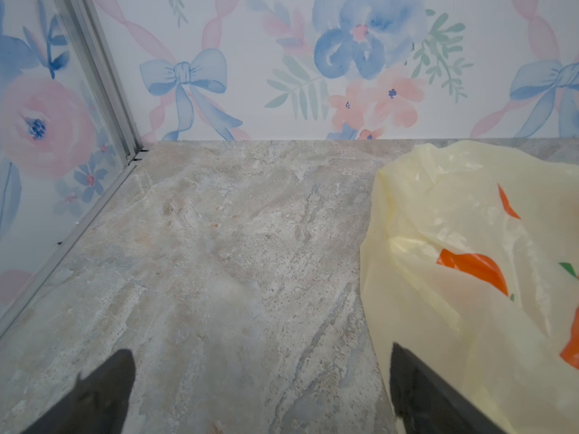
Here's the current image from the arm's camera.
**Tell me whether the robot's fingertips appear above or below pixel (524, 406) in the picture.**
Above.

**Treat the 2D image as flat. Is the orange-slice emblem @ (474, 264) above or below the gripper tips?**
Above.

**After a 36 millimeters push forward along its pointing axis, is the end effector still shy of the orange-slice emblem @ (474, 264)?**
Yes.

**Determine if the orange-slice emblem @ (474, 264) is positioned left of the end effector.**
No.

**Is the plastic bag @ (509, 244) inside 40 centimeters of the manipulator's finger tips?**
Yes.

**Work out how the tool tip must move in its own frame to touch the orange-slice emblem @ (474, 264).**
13.7 centimeters to the right, 2.2 centimeters down and 7.7 centimeters forward.

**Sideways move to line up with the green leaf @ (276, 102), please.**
2.1 centimeters to the right.

